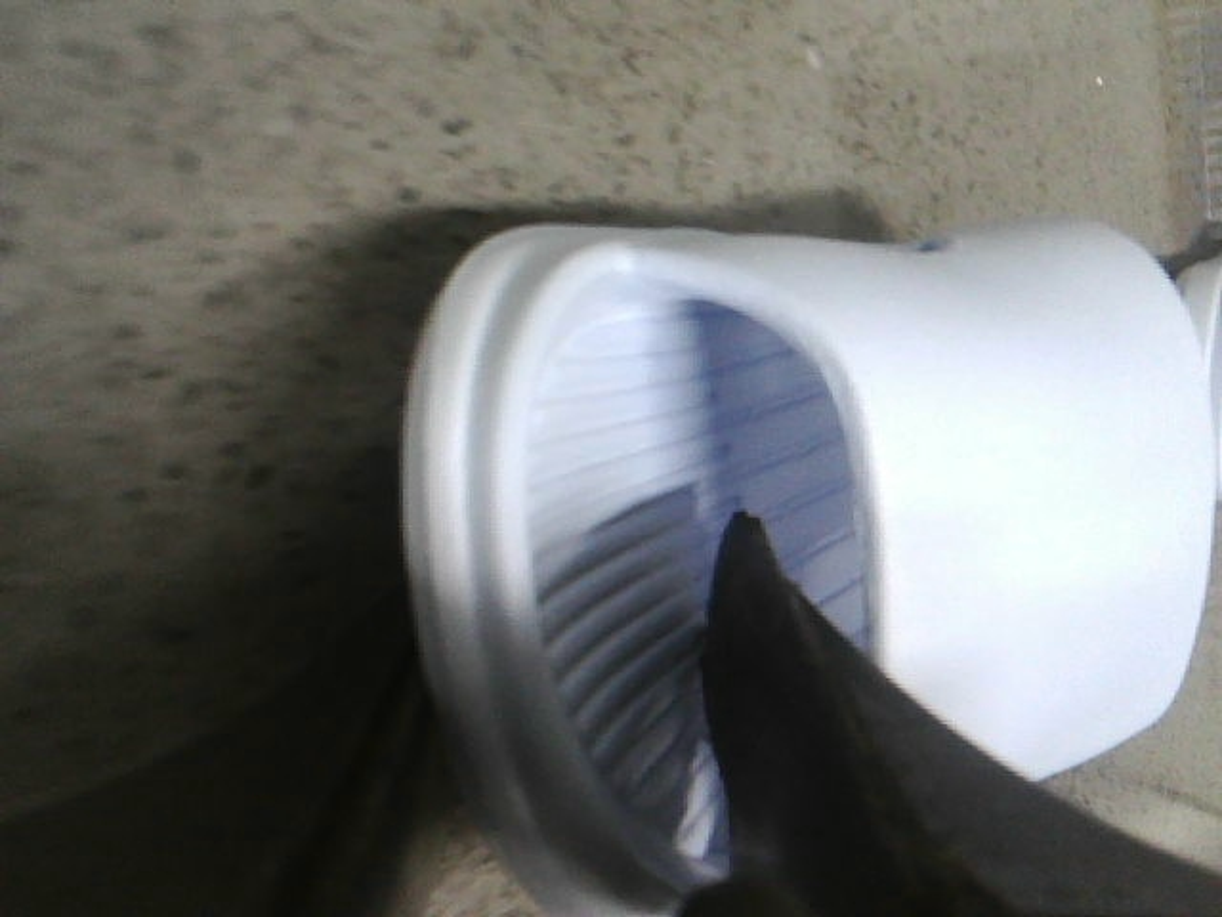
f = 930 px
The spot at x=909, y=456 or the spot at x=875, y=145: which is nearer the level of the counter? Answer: Of the spot at x=909, y=456 and the spot at x=875, y=145, the spot at x=875, y=145 is lower.
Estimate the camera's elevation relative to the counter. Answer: The camera is 11.0 cm above the counter.
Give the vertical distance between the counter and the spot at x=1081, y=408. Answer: The spot at x=1081, y=408 is 5.2 cm above the counter.
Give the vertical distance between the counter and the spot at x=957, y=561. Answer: The spot at x=957, y=561 is 4.5 cm above the counter.
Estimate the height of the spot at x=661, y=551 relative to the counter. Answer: Relative to the counter, the height of the spot at x=661, y=551 is 1.8 cm.
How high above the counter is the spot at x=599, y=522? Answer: Relative to the counter, the height of the spot at x=599, y=522 is 1.8 cm.
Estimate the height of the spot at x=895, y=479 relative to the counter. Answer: Measured up from the counter, the spot at x=895, y=479 is at 4.2 cm.
